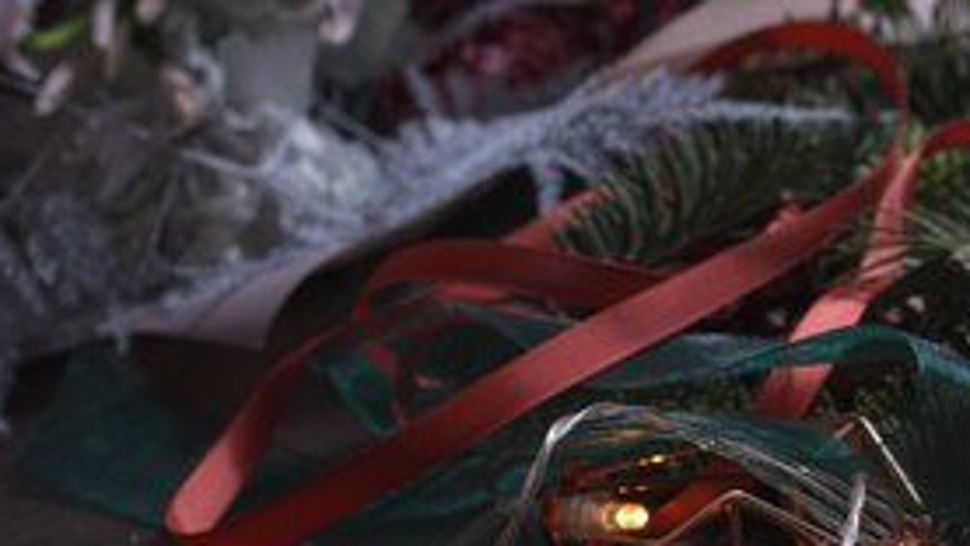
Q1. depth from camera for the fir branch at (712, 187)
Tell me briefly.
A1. 96.5cm, roughly.

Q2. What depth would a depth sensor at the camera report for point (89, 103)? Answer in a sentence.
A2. The depth is 103.9cm.

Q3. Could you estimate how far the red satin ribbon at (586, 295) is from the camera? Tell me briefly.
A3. Roughly 89.8cm.

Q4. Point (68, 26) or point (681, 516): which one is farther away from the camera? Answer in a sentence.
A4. That would be point (68, 26).

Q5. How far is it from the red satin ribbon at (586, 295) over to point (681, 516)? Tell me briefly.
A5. Approximately 7.1cm.

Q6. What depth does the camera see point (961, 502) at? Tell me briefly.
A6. Close to 83.0cm.

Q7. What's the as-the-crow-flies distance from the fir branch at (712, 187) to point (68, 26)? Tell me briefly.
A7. Roughly 17.9cm in a straight line.

